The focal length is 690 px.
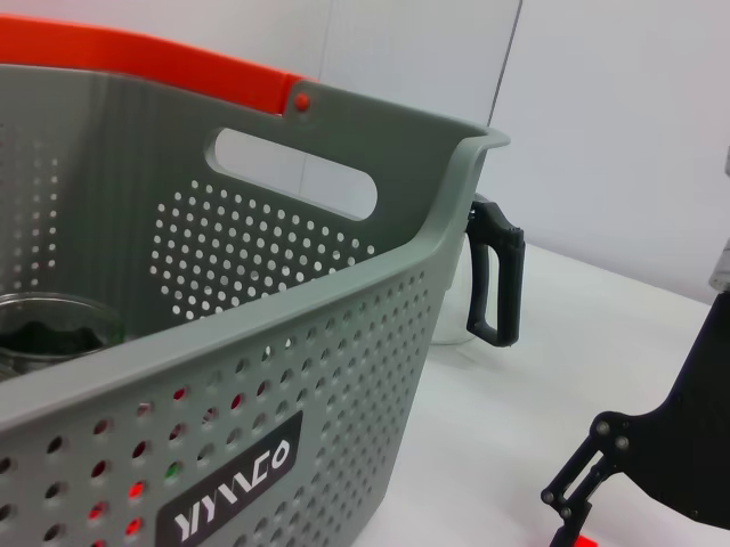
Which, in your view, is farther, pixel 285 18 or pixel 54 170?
pixel 285 18

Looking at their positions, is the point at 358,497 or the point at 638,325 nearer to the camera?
the point at 358,497

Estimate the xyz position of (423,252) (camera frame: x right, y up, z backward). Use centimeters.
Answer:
(2.3, 0.8, -24.1)

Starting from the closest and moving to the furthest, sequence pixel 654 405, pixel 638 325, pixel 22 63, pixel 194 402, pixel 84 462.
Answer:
pixel 84 462, pixel 194 402, pixel 22 63, pixel 654 405, pixel 638 325

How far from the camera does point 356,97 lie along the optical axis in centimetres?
35.4

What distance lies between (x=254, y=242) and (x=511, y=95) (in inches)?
22.98

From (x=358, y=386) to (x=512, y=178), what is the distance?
27.99 inches

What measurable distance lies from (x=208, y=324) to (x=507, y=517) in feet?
0.882

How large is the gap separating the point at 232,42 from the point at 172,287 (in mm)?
203

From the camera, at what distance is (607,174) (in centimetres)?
85.5

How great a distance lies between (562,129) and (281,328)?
76.4 cm

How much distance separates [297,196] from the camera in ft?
1.287

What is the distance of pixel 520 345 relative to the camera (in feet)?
1.919

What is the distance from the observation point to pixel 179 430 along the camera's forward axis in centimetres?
16.3

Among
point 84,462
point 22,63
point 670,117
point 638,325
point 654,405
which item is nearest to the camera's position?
point 84,462

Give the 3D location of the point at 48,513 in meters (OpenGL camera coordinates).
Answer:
(-0.060, -0.046, -0.136)

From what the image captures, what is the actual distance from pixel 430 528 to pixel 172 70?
287mm

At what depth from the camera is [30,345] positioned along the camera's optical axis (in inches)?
15.03

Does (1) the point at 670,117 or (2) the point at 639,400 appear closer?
(2) the point at 639,400

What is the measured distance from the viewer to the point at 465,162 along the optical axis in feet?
0.825

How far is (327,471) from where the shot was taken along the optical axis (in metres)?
0.251

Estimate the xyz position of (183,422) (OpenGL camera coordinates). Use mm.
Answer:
(-40, -34, -162)

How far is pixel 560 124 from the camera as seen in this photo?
866 mm
